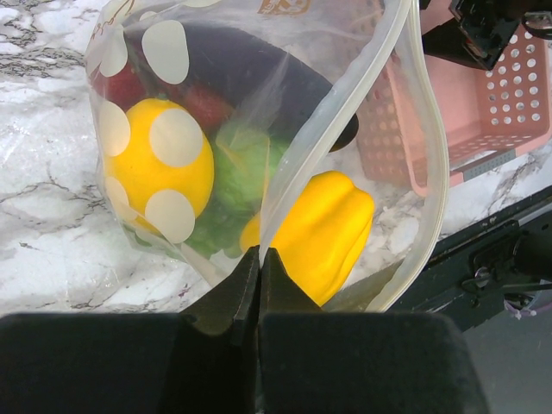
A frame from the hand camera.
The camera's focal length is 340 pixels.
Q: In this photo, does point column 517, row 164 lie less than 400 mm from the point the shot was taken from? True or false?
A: false
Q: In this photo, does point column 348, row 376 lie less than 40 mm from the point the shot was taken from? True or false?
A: true
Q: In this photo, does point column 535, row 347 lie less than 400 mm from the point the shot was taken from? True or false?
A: false
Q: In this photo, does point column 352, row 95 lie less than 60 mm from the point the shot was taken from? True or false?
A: false
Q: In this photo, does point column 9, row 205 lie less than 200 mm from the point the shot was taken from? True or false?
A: false
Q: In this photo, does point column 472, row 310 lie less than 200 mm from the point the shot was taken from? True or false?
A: false
